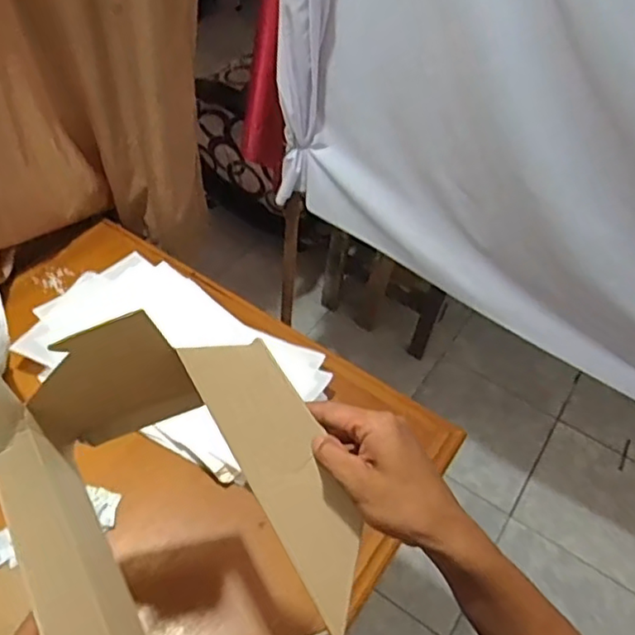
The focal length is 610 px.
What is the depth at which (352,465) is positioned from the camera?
1.299 feet

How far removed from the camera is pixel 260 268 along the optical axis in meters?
2.126

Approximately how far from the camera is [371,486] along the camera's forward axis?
1.278 feet

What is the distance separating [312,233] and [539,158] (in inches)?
46.66

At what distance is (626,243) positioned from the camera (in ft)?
3.202

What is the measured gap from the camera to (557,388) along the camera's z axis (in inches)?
76.57

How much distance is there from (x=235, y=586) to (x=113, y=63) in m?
0.763

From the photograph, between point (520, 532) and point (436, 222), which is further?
point (520, 532)

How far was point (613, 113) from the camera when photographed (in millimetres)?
882

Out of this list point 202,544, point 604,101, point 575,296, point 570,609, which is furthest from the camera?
point 570,609

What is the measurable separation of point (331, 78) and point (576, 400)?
1307mm

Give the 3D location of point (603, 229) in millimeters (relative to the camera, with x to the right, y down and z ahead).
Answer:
(442, -135, 984)

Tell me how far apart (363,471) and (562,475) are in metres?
1.551

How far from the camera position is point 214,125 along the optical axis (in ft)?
6.652

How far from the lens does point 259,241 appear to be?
7.057ft

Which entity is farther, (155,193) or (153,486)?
(155,193)

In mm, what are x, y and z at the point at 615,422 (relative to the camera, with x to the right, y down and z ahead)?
(890, 316, 1880)

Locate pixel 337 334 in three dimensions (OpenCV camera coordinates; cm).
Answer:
(6.6, 5.9, 208.4)

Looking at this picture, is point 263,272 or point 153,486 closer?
point 153,486

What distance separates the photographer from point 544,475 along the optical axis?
5.788 ft

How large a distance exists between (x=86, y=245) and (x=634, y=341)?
99.4cm

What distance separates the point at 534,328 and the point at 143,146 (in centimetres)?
78.6

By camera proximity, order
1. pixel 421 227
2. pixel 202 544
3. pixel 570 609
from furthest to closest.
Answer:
1. pixel 570 609
2. pixel 421 227
3. pixel 202 544
